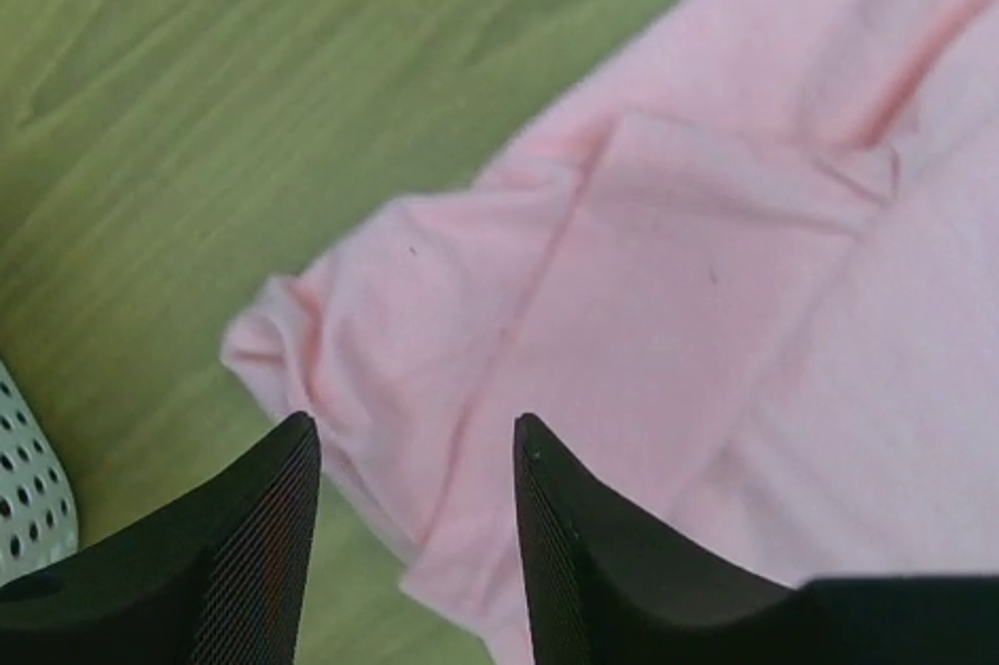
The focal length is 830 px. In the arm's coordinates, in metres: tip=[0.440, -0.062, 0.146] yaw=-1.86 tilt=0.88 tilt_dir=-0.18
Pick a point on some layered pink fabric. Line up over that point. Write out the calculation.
Layered pink fabric: at (790, 265)
Going straight down, the gripper lands at: (479, 375)
Offset right in the image ≈ 0.101 m
Offset up in the image ≈ 0.035 m
Image right, in the arm's axes = (cos(yaw), sin(yaw)) = (cos(-1.86), sin(-1.86)) = (-0.285, -0.958)
Image up, in the arm's axes = (-sin(yaw), cos(yaw)) = (0.958, -0.285)
Move = offset right * image right + offset up * image up = 0.101 * (-0.285, -0.958) + 0.035 * (0.958, -0.285) = (0.005, -0.107) m
Target = tip + move = (0.440, -0.062) + (0.005, -0.107) = (0.445, -0.169) m
Distance to move = sqrt(0.005^2 + (-0.107)^2) = 0.107 m
Lined up already (within 0.02 m)? 0.107 >= 0.02, so no
